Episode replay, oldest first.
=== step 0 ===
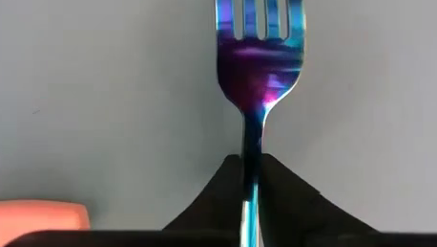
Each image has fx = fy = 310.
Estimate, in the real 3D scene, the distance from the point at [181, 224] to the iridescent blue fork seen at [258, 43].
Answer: It's about 0.059 metres.
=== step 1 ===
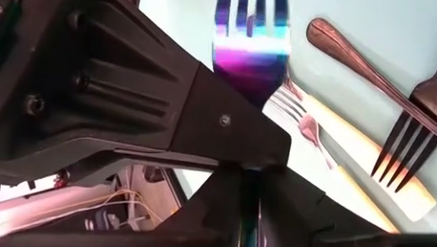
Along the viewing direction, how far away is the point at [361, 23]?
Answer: Approximately 0.199 metres.
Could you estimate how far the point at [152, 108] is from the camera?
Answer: I'd say 0.100 metres.
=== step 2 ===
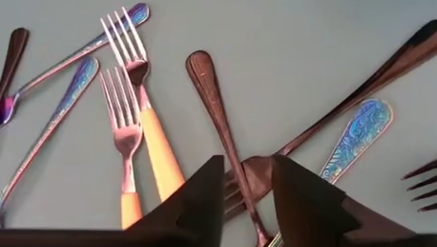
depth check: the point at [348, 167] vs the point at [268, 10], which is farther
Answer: The point at [268, 10] is further.
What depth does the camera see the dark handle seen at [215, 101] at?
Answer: Looks like 0.214 metres.
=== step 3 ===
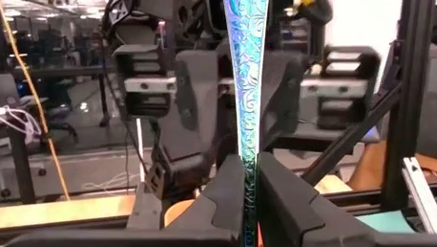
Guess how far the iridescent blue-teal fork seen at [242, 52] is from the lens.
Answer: Around 0.108 metres.
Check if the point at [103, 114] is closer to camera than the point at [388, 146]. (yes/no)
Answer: no
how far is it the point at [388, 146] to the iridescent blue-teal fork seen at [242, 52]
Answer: It comes to 0.479 metres.
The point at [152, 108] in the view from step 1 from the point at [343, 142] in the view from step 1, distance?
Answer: I'd say 0.164 metres.
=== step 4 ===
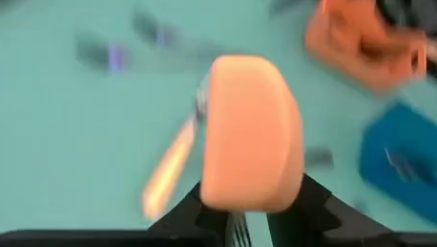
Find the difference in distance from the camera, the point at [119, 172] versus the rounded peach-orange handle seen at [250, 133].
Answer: About 0.274 metres further away.
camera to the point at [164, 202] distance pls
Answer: Around 0.335 metres.
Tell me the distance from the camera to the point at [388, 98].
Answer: It's 0.563 metres away.
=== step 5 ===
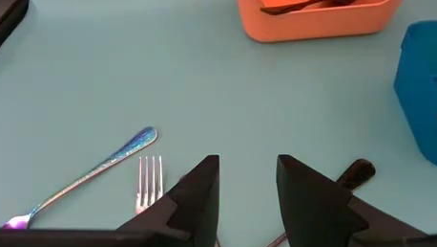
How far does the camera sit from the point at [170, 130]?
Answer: 0.323 metres, roughly.
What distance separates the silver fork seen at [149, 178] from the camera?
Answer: The camera is 0.291 metres from the silver fork seen at [149, 178].
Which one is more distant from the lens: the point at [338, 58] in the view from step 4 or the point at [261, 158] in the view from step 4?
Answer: The point at [338, 58] in the view from step 4 is farther.
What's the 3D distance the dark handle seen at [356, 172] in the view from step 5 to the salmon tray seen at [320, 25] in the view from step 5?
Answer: The distance is about 0.176 metres.
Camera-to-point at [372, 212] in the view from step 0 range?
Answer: It's about 0.126 metres away.
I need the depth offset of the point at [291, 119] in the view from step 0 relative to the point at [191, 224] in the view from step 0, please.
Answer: Roughly 0.051 metres.
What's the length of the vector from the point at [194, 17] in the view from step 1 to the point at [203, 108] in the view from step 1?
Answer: The distance is about 0.307 metres.
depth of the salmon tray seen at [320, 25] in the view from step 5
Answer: The depth is 0.352 metres.
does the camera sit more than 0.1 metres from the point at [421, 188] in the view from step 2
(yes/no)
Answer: yes
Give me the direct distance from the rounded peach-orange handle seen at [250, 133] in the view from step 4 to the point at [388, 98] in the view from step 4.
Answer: Somewhere around 0.586 metres.
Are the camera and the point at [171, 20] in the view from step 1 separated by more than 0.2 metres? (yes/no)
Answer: yes
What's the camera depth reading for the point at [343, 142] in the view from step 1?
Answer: Close to 0.220 metres.
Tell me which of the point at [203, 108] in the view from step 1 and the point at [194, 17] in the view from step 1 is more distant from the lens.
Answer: The point at [194, 17] in the view from step 1 is the farther one.
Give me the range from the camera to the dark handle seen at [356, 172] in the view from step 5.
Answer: I'd estimate 0.269 metres.
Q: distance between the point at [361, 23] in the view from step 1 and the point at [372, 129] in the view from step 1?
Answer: Around 0.071 metres, point to point.
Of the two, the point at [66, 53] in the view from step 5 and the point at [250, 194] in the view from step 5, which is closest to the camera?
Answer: The point at [250, 194] in the view from step 5, by the look of it.
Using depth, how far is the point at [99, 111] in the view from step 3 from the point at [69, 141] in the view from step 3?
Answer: roughly 0.473 metres
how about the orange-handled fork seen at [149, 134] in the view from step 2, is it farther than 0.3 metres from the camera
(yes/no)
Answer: no
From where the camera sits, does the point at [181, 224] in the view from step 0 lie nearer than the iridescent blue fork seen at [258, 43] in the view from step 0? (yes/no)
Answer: yes
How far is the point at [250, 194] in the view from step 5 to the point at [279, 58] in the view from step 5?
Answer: Around 0.177 metres.
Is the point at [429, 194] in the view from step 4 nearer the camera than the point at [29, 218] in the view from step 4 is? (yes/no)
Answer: no
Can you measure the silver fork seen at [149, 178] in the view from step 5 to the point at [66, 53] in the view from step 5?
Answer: About 0.244 metres apart.
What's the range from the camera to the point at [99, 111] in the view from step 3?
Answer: Somewhere near 3.514 metres.
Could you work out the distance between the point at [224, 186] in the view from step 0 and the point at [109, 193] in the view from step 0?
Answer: That's roughly 0.049 metres.
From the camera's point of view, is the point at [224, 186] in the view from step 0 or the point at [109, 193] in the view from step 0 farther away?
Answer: the point at [109, 193] in the view from step 0
